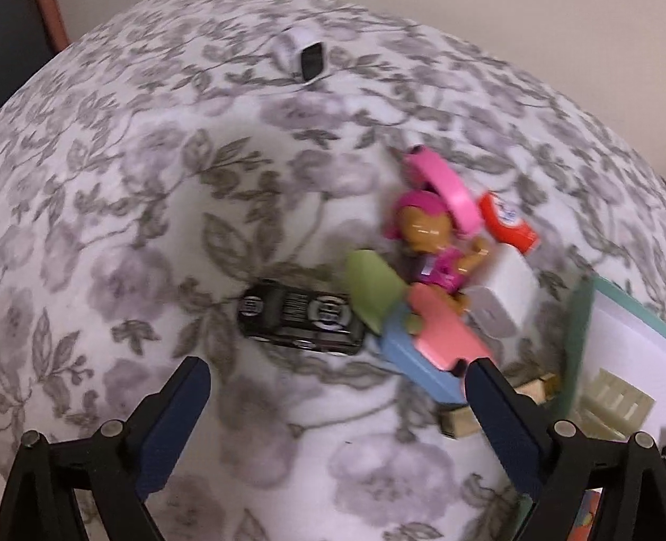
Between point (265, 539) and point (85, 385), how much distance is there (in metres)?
0.147

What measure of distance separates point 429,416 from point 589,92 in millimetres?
474

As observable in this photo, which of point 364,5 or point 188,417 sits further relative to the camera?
point 364,5

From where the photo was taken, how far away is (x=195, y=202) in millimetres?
215

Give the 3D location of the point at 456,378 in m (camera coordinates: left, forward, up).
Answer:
(-0.066, 0.159, -0.058)

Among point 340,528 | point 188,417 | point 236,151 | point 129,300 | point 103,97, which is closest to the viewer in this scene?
point 188,417

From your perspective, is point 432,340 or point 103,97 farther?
point 103,97

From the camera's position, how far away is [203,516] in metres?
0.135

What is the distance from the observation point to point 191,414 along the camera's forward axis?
0.307ft

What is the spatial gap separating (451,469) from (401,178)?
0.201m

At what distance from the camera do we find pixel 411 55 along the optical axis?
312 mm

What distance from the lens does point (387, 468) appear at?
0.155 m

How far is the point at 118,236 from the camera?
0.201 m

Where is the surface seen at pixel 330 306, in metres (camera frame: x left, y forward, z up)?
(0.001, 0.164, -0.018)

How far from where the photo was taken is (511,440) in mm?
73

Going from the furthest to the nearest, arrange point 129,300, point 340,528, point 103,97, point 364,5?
point 364,5 > point 103,97 > point 129,300 > point 340,528

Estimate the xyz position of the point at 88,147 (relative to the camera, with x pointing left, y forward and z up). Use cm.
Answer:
(24.2, 23.7, 12.2)

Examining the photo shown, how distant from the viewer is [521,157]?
248 millimetres

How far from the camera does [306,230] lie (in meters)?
0.211

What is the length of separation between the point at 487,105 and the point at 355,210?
207mm

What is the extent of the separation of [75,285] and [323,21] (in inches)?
16.31

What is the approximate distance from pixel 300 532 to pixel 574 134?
456 millimetres
